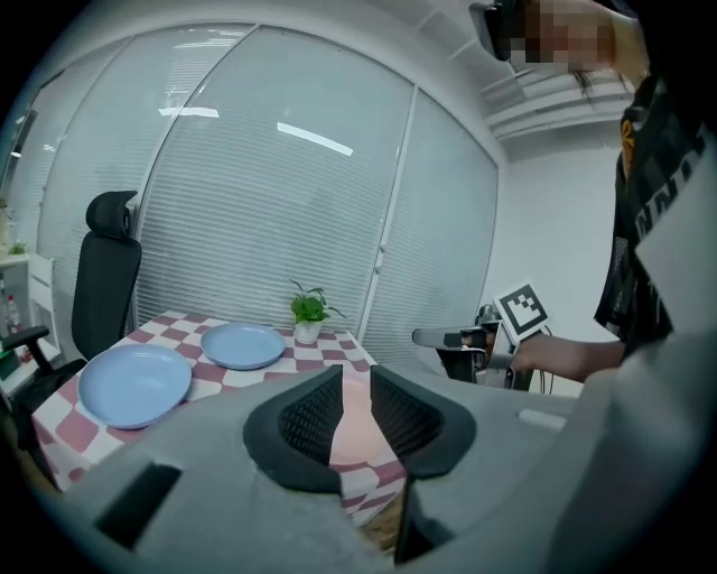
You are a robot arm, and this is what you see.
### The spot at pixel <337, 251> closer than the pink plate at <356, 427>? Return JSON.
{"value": false}

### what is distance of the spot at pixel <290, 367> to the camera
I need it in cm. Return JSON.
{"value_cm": 43.1}

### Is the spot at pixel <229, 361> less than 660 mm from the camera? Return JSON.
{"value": true}

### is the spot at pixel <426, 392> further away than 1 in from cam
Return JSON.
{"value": true}

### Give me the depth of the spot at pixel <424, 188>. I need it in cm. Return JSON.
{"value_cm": 87.1}

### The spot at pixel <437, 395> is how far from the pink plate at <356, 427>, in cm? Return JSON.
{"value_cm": 32.7}

